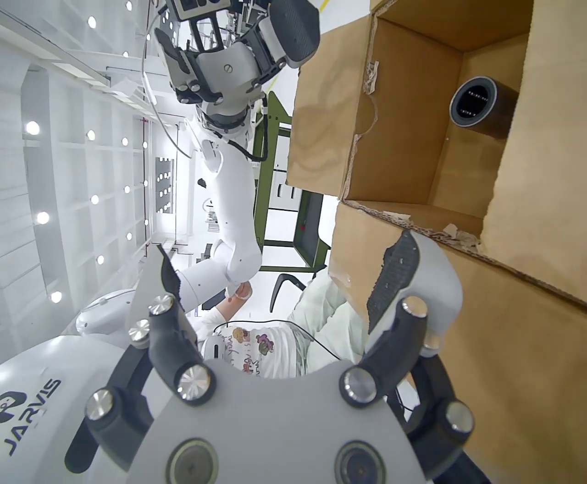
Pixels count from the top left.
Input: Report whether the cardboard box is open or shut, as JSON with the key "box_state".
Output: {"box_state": "open"}
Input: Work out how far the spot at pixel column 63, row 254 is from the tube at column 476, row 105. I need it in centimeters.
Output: 609.9
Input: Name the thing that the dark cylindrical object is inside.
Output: a cardboard box
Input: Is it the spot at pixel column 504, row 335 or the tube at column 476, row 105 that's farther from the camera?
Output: tube at column 476, row 105
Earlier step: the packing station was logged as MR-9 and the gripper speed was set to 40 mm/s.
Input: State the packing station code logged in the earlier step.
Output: The packing station was logged as MR-9.
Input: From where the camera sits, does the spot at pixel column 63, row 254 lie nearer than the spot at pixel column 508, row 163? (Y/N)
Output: N
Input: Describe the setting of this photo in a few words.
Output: a bright white indoor robotics workspace
